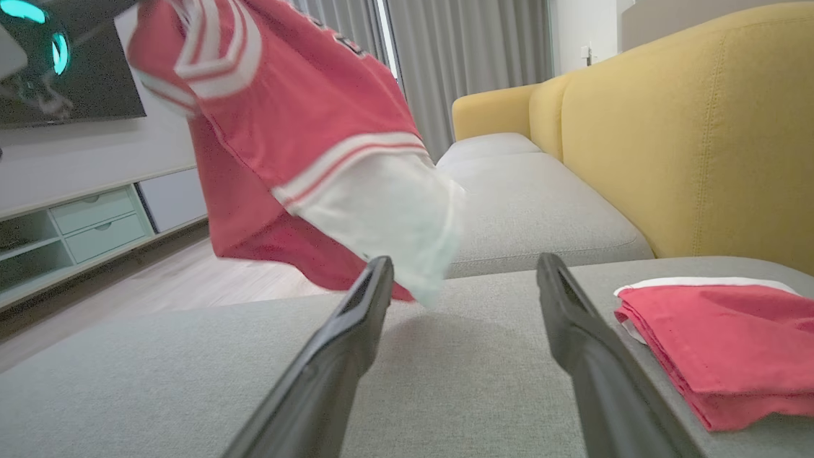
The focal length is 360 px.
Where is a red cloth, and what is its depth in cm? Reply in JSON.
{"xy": [759, 354], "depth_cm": 23.0}
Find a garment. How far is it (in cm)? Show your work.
Position in the image: (330, 195)
Edge pixels: (128, 49), (452, 255)
Size in the image = sqrt((452 - 128)^2 + (255 - 49)^2) = 384 px
Actual size ≈ 26.2 cm
Distance from the camera = focal length * actual size / size in the image = 360 * 26.2 / 384 = 24.6 cm
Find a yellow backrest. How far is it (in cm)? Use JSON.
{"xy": [727, 134], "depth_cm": 49.7}
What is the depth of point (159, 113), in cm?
248.9
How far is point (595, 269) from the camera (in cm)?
46.7
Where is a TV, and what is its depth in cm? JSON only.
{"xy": [95, 83], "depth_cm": 201.3}
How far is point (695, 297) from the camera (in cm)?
28.3
